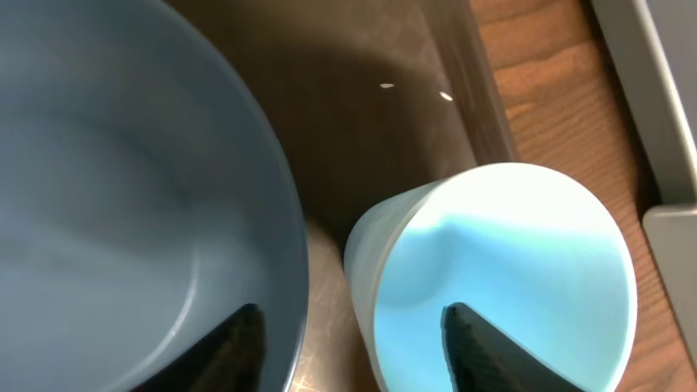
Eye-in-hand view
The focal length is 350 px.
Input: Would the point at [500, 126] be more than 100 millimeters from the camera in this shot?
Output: Yes
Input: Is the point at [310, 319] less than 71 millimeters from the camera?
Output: No
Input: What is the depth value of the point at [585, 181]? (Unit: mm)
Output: 197
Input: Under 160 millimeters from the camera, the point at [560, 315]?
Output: Yes
